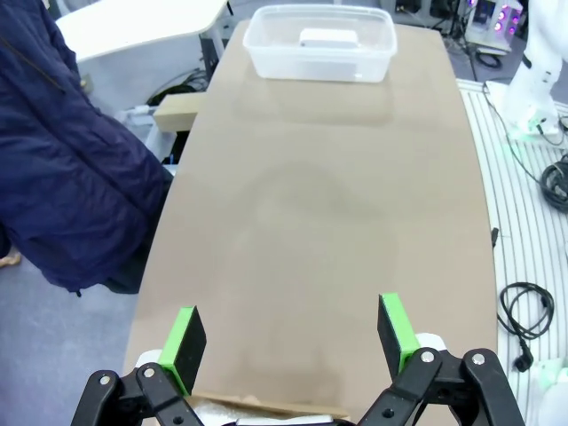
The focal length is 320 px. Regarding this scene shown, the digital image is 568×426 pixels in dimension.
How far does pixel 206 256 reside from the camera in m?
0.53

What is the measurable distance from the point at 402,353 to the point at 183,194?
549 mm

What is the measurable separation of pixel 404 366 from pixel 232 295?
1.407 feet

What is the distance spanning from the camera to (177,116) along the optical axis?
1611 millimetres

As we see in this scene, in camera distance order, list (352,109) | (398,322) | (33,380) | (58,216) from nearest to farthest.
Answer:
1. (398,322)
2. (58,216)
3. (352,109)
4. (33,380)

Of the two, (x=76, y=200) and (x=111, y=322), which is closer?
(x=76, y=200)

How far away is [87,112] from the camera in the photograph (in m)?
0.51

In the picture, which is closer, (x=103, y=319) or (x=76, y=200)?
(x=76, y=200)

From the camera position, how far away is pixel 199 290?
0.50 meters

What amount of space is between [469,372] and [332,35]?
737 mm

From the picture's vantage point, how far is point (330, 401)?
41.0cm

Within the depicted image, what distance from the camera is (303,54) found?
605mm

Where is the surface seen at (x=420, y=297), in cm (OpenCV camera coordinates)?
(20.8, 12.3, 46.3)

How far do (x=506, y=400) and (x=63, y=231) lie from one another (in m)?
0.67

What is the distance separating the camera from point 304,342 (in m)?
0.45

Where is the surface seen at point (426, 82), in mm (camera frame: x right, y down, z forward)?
(330, -321, 664)

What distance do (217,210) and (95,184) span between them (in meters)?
0.26

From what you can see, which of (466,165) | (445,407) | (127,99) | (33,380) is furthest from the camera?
(127,99)

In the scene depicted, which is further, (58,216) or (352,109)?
(352,109)

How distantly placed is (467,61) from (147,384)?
2673mm

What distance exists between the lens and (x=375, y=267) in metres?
0.49

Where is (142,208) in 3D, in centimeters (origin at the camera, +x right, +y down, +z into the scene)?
(-33.1, -2.4, 69.2)

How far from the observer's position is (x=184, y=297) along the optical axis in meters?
0.50
